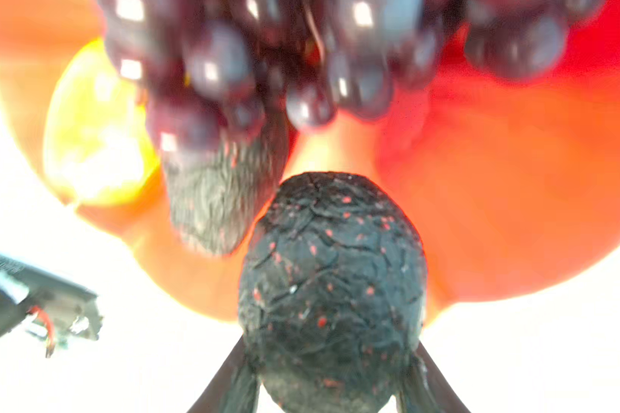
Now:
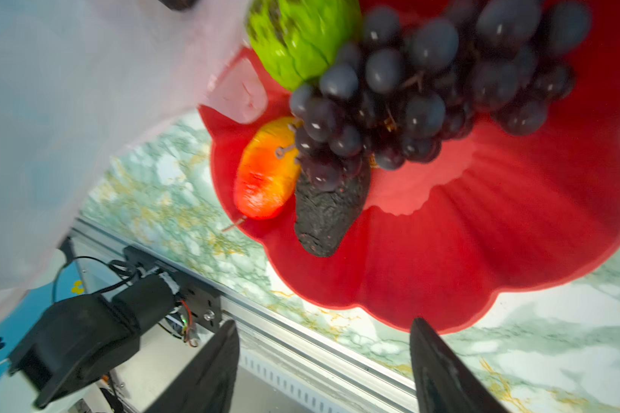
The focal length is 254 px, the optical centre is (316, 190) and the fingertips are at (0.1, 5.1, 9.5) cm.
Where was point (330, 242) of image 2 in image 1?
[225, 241]
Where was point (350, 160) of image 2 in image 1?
[239, 107]
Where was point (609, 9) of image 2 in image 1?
out of view
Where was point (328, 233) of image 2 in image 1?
[220, 229]
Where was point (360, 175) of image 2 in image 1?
[268, 138]
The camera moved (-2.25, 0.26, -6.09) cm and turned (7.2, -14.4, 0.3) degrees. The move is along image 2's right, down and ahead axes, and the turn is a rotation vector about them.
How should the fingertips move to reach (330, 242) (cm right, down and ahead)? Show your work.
Same point in image 1: (225, 241)
Lens distortion: small
Without the rotation = (225, 241) rotated by (-7.2, 14.4, -0.3) degrees = (291, 272)
Shift in x = 291 - 330 = -39 px
Pixels from centre = 291 - 316 = -25 px
Depth = (focal length * move right - pixels from centre * move ahead) / shift = (254 * (-2.25) - (-25) * (-6.09)) / (-39) = (-571.5 - 152.25) / (-39) = -723.75 / (-39) = 18.6 cm
Right of the camera ~ 1.0 cm
Down from the camera ~ 3.6 cm
From the fingertips = (right, down, depth) - fingertips = (1.0, 3.6, 18.6) - (0.1, 5.1, 9.5) = (0.9, -1.5, 9.1) cm
Between the fingers? no
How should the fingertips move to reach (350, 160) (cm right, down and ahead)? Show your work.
Same point in image 1: (239, 107)
Lens distortion: small
Without the rotation = (239, 107) rotated by (-7.2, 14.4, -0.3) degrees = (306, 144)
Shift in x = 306 - 350 = -44 px
Pixels from centre = 306 - 316 = -10 px
Depth = (focal length * move right - pixels from centre * move ahead) / shift = (254 * (-2.25) - (-10) * (-6.09)) / (-44) = (-571.5 - 60.9) / (-44) = -632.4 / (-44) = 14.4 cm
Right of the camera = (x - centre x) * depth / focal length = (350 - 316) * 14.4 / 254 = 1.9 cm
Down from the camera = (y - centre y) * depth / focal length = (160 - 190) * 14.4 / 254 = -1.7 cm
From the fingertips = (right, down, depth) - fingertips = (1.9, -1.7, 14.4) - (0.1, 5.1, 9.5) = (1.8, -6.8, 4.9) cm
Between the fingers? no
